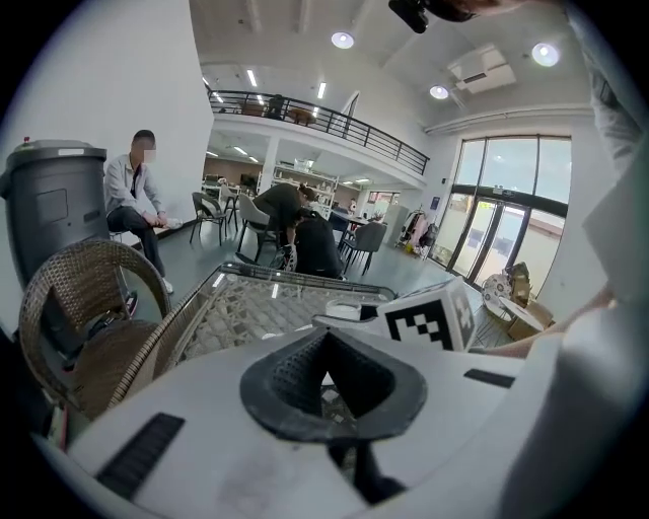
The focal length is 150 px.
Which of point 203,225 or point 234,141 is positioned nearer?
point 203,225

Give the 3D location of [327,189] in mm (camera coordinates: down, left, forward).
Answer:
(-2029, -54, 4382)

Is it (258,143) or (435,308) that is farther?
(258,143)

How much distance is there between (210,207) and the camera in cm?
176.4

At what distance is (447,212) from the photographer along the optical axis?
3.982 m

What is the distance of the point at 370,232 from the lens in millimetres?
1718

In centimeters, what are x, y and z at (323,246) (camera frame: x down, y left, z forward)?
(-8.4, 1.1, 133.5)

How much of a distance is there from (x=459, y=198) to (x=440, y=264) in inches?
83.52

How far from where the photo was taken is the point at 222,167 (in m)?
5.479

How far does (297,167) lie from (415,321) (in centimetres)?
450.9

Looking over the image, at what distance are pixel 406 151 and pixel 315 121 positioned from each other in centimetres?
296.2

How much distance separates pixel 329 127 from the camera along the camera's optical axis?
3569 millimetres

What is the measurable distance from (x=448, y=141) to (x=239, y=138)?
6.808m

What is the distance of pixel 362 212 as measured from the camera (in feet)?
20.540

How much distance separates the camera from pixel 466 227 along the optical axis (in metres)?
3.375

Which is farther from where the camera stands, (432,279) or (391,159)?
(391,159)

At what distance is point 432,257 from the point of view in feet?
14.510
